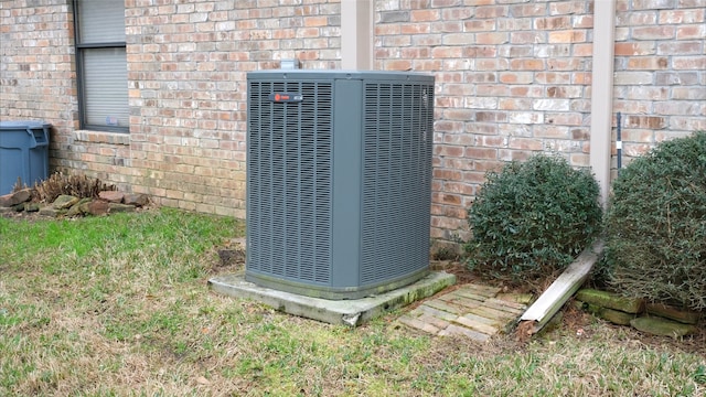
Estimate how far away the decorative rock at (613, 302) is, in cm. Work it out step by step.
Edge pixels: (576, 293), (643, 307)
Real size ≈ 39.7 cm
Size in pixels = sqrt((643 - 576)^2 + (307 - 293)^2) = 68 px
Focal length ≈ 760 px
Distance = focal length * real size / size in pixels = 760 * 39.7 / 68 = 443.7 cm
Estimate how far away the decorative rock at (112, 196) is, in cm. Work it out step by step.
Edge pixels: (98, 194), (124, 197)
Real size ≈ 27.4 cm
Size in pixels = sqrt((124 - 98)^2 + (197 - 194)^2) = 26 px
Distance = focal length * real size / size in pixels = 760 * 27.4 / 26 = 800.9 cm
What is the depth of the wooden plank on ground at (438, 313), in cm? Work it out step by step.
Edge pixels: (415, 309), (457, 317)
Real size ≈ 25.6 cm
Size in pixels = sqrt((457 - 415)^2 + (317 - 309)^2) = 43 px
Distance = focal length * real size / size in pixels = 760 * 25.6 / 43 = 452.5 cm
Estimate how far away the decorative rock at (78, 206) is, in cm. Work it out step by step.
Edge pixels: (68, 216), (91, 198)
Real size ≈ 29.7 cm
Size in pixels = sqrt((91 - 68)^2 + (216 - 198)^2) = 29 px
Distance = focal length * real size / size in pixels = 760 * 29.7 / 29 = 778.3 cm
